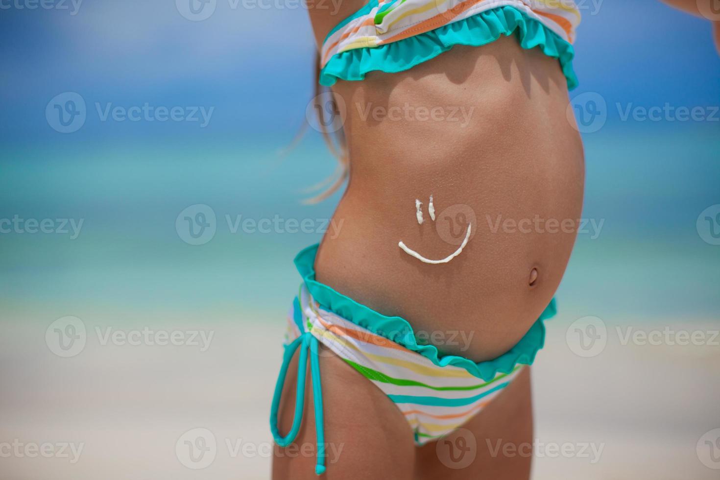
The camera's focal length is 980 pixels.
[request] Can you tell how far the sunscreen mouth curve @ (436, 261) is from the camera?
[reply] 76.7cm.
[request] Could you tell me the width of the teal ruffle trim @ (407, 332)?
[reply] 2.1cm.
